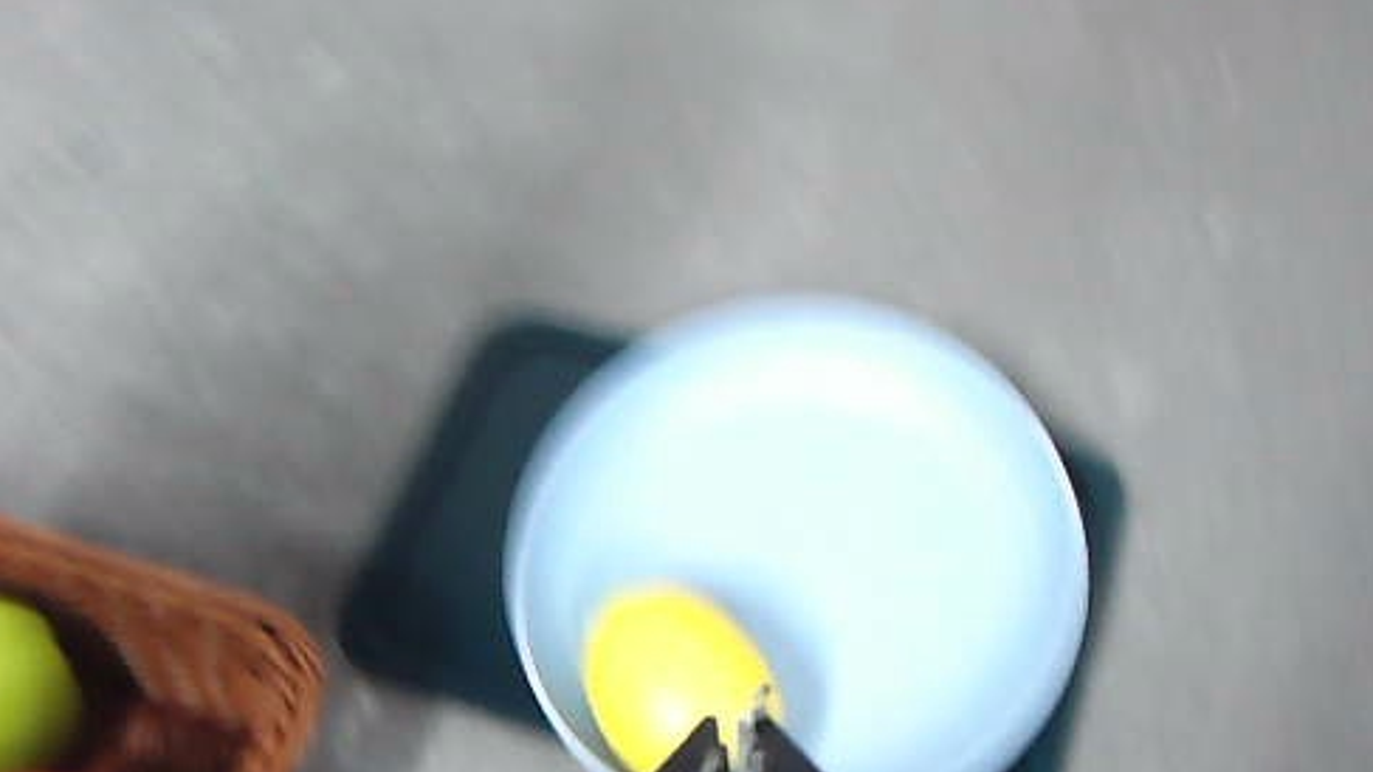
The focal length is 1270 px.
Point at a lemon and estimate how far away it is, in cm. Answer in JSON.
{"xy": [666, 666], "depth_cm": 39.4}
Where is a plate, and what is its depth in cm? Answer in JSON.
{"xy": [883, 508], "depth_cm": 46.3}
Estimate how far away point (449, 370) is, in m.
0.527
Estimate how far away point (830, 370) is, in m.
0.477
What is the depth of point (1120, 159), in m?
0.531
